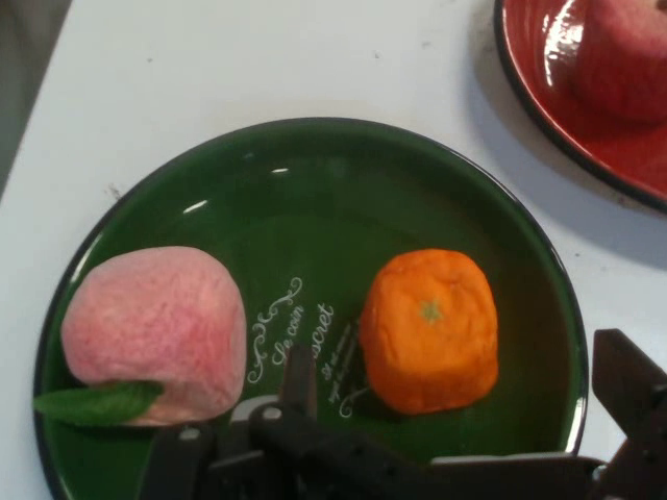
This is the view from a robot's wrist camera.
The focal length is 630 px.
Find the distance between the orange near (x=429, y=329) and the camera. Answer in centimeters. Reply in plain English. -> The orange near (x=429, y=329) lies at roughly 24.0 centimeters from the camera.
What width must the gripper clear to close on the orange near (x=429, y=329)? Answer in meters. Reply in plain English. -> For the orange near (x=429, y=329), the width is 0.057 meters.
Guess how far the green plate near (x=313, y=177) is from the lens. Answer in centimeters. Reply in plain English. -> Relative to the camera, the green plate near (x=313, y=177) sits at a depth of 31.3 centimeters.
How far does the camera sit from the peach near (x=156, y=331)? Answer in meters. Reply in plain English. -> The z-distance from the camera to the peach near (x=156, y=331) is 0.232 meters.
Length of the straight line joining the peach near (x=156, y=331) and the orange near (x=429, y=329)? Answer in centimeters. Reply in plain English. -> Going straight from the peach near (x=156, y=331) to the orange near (x=429, y=329) covers 10.2 centimeters.
